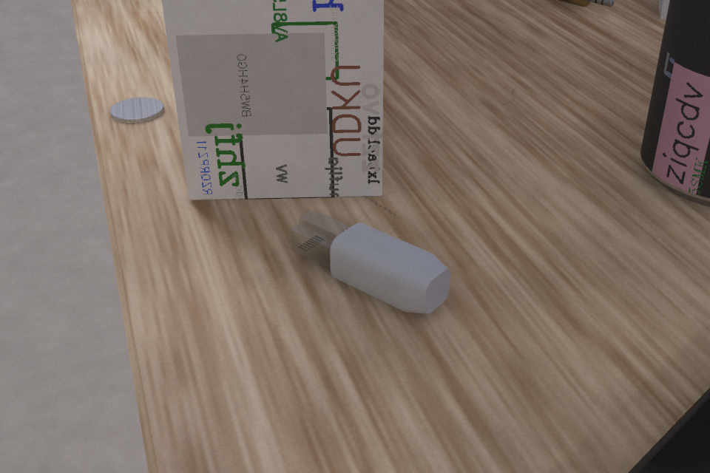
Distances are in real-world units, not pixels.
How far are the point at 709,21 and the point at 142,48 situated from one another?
0.240m

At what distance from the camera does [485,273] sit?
229 mm

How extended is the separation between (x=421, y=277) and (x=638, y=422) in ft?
0.194

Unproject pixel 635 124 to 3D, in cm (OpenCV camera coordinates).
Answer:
(10.1, -4.0, 30.5)

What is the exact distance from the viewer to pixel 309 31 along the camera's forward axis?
0.233 m

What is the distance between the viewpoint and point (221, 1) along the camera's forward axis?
0.228 metres

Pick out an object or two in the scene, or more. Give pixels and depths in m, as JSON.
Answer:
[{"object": "coin", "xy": [137, 110], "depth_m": 0.314}]

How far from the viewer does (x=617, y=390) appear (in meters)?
0.190

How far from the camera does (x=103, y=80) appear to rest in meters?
0.344

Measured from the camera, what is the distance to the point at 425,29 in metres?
0.391

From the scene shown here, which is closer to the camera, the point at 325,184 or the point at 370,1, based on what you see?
the point at 370,1

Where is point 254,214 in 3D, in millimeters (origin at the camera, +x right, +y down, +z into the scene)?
(-30, -7, 255)

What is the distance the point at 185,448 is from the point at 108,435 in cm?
117.8

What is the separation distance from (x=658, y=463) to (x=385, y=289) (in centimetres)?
7.7

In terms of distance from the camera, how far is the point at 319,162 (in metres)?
0.256

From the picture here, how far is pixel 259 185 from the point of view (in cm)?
26.0

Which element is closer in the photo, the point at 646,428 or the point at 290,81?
the point at 646,428

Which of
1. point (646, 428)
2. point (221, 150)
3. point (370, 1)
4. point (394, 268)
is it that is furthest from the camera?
point (221, 150)
